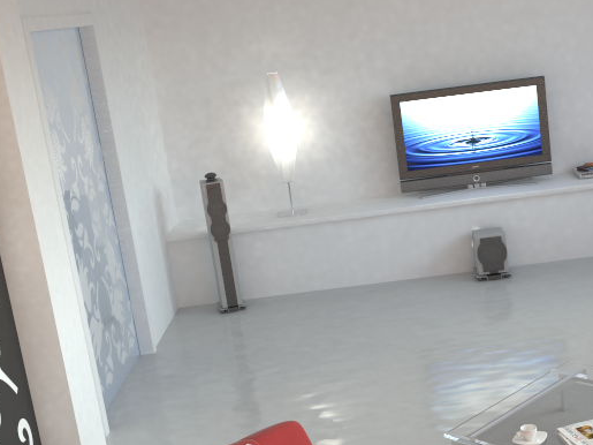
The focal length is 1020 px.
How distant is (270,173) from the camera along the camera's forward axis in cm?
935

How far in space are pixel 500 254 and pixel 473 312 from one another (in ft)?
2.96

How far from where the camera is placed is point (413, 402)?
20.3 ft

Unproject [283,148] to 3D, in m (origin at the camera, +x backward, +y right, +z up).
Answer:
(-8.90, -0.11, 0.64)

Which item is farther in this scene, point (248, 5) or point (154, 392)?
point (248, 5)

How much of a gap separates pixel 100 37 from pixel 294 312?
8.63 ft

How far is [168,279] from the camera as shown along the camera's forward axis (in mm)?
8803

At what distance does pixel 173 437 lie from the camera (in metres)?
6.24

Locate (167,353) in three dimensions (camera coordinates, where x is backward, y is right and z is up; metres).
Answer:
(-7.85, -0.98, -1.00)

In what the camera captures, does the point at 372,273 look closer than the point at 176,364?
No

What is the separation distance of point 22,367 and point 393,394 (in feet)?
7.55

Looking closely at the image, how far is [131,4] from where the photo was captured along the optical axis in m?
8.78

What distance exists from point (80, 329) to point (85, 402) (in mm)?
394

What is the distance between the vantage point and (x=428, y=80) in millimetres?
9086

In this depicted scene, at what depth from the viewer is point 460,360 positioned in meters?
6.77

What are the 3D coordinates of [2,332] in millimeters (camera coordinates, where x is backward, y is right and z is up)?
(-5052, -1412, -533)

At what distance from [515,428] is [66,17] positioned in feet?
12.8

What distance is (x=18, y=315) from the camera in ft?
17.1

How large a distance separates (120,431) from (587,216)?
4.44 meters

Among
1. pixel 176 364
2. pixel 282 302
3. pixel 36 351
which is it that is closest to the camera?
pixel 36 351

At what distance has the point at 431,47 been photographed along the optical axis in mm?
9025

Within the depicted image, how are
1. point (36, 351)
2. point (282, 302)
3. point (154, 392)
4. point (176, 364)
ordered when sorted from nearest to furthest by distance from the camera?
point (36, 351), point (154, 392), point (176, 364), point (282, 302)

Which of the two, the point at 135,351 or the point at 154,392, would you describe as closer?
the point at 154,392
